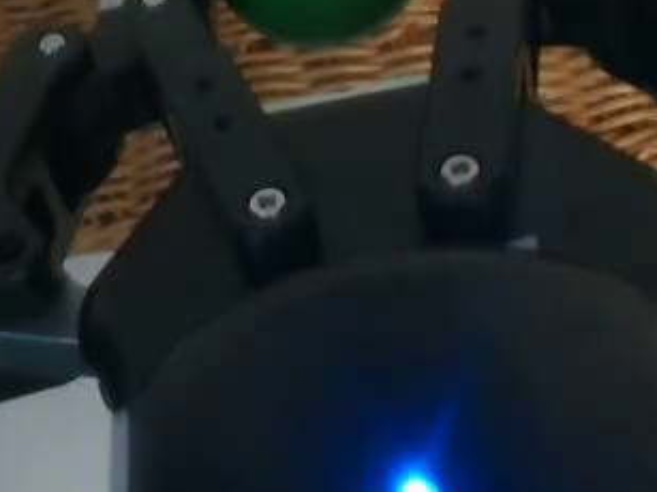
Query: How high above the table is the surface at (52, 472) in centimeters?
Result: Approximately 0.0 centimeters.
